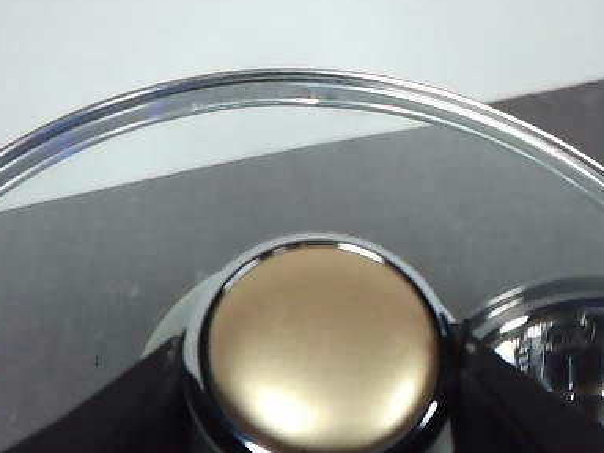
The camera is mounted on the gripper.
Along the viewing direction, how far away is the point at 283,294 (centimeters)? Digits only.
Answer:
10.8
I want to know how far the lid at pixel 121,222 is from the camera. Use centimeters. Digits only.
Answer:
79.7
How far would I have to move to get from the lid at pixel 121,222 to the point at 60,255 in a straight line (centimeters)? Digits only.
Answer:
7.3
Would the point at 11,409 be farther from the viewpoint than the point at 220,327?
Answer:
Yes.
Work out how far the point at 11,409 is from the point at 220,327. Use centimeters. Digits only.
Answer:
56.6
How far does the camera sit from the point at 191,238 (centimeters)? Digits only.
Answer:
75.8
